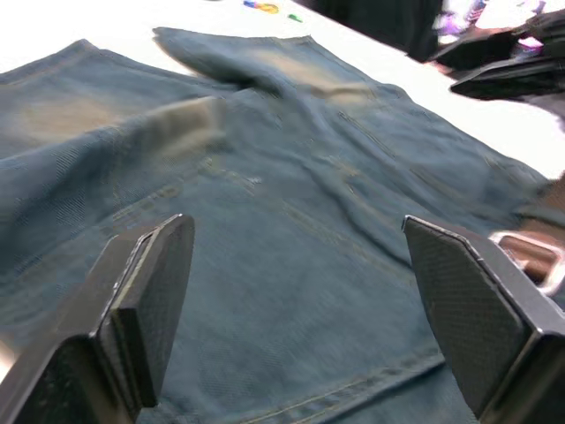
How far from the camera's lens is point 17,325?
5.57 inches

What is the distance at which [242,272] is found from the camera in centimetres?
19.1

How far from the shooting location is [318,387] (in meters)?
0.16

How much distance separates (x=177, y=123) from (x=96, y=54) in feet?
0.53

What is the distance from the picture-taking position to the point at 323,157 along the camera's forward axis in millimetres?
297

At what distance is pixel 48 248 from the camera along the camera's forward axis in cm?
17.2

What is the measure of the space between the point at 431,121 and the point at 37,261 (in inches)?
17.21

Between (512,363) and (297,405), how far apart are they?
11.0 centimetres

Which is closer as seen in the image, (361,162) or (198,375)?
(198,375)

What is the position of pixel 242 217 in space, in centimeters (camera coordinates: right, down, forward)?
(-2.4, 0.3, 22.1)

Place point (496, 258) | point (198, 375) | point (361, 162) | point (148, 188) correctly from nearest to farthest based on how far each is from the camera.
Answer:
point (496, 258), point (198, 375), point (148, 188), point (361, 162)

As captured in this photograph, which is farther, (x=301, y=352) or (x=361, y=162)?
(x=361, y=162)

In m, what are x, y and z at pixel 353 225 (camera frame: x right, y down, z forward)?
(0.051, 0.009, 0.241)

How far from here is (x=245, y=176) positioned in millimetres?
253

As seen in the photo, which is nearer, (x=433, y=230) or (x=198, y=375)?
(x=433, y=230)

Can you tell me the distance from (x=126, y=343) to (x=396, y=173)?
0.29 m

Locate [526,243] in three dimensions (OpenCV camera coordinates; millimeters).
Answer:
(163, 20, 225)

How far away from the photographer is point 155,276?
0.223ft

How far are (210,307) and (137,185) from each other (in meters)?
0.10

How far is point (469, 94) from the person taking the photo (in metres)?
0.31

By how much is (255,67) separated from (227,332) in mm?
307

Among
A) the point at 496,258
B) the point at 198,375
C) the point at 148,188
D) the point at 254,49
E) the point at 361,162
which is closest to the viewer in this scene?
the point at 496,258

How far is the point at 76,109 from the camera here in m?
0.27
